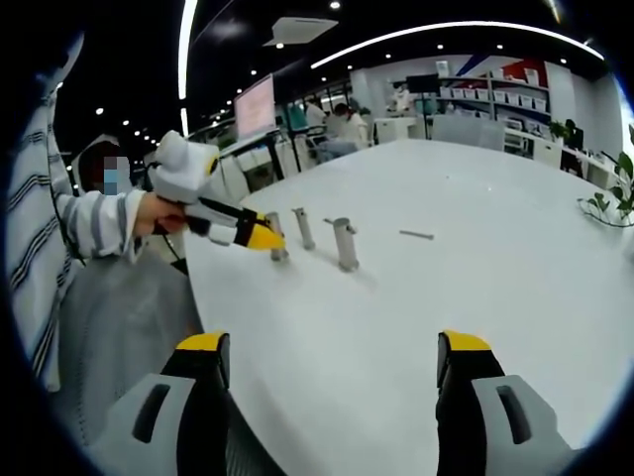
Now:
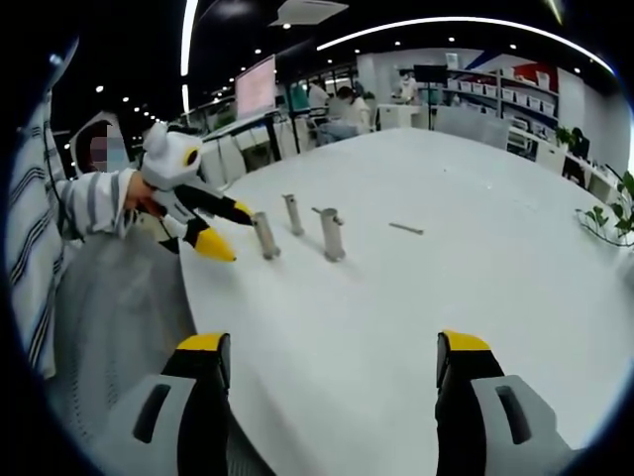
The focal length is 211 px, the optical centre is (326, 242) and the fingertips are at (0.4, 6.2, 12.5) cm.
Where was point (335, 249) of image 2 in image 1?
[348, 259]
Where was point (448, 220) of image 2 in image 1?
[455, 224]
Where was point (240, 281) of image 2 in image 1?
[253, 294]
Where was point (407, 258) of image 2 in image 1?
[420, 263]
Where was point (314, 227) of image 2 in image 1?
[326, 239]
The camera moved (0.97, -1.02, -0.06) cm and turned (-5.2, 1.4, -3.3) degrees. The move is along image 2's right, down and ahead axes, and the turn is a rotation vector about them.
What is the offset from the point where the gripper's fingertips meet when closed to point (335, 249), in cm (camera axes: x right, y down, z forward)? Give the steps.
Same point in image 1: (348, 259)
Lens distortion: small
Corrected for the turn = (348, 259) rotated by (5.2, -1.4, 3.3) degrees = (342, 241)
Shift in y = 241 - 249 = -8 px, too small to triangulate
Depth ~ 25.2 cm
Right of the camera = (x - centre x) * depth / focal length = (335 - 326) * 25.2 / 211 = 1.1 cm
Down from the camera = (y - centre y) * depth / focal length = (249 - 242) * 25.2 / 211 = 0.8 cm
Offset = (right, down, depth) - fingertips = (1.1, 0.8, 25.2) - (0.4, 6.2, 12.5) = (0.7, -5.4, 12.7) cm
If I closed now, would that point be between the fingertips? no
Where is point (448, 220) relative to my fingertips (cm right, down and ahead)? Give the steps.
Same point in image 1: (455, 224)
Lens distortion: too large to triangulate
Depth ~ 29.3 cm
Right of the camera ~ 19.2 cm
Down from the camera ~ -3.5 cm
Offset = (right, down, depth) - fingertips = (19.2, -3.5, 29.3) - (0.4, 6.2, 12.5) = (18.8, -9.7, 16.8) cm
If I closed now, would that point be between the fingertips? no
